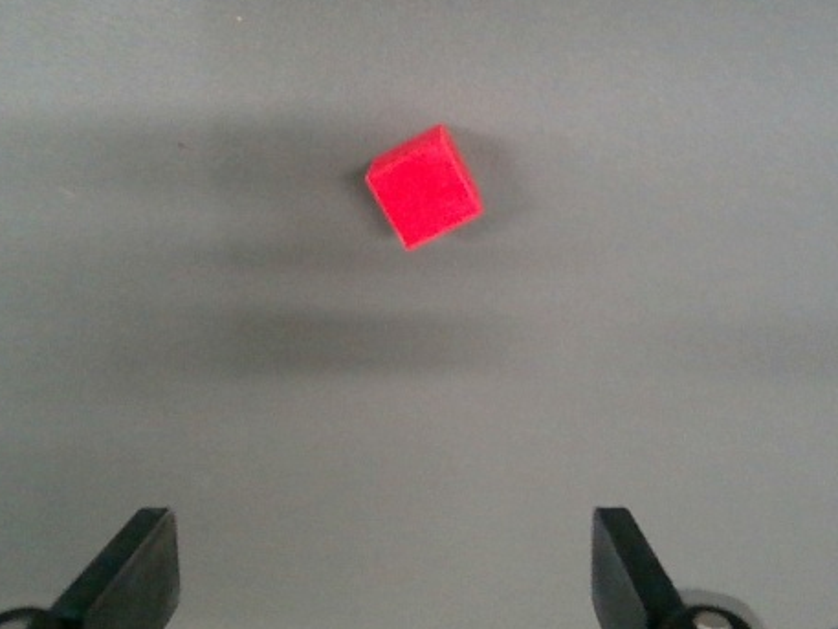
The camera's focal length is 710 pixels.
I'm wondering whether the red cube located at (422,187) is less wide than 0.72 inches.
No.
The red cube located at (422,187) is how far from the camera?
11.3 inches.
